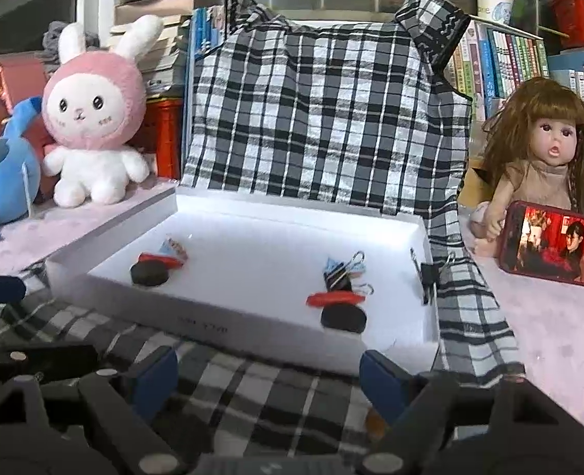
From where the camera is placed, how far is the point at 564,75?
0.44 m

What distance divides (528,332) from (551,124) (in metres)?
0.26

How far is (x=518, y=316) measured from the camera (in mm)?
297

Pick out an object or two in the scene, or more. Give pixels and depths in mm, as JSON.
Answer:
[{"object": "red phone", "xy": [561, 244], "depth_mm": 355}, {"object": "doll", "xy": [540, 164], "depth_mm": 398}]

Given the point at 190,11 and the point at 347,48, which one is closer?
the point at 347,48

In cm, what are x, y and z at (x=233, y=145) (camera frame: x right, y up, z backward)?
(-8.2, 13.2, -53.3)

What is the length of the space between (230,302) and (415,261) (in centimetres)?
18.3

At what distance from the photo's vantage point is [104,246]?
34.7 cm

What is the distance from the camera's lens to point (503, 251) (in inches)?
14.88

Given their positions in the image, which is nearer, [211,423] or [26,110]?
[211,423]

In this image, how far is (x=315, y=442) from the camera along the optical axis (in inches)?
6.99

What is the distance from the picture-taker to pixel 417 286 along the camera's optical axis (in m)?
0.32

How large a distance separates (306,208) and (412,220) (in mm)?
119

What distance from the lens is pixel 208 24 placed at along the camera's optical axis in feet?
1.71

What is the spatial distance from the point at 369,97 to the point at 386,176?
111 millimetres

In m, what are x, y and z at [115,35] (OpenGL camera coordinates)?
(-0.316, 0.376, -0.581)

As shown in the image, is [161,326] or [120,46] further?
[120,46]

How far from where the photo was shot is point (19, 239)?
39.2 centimetres
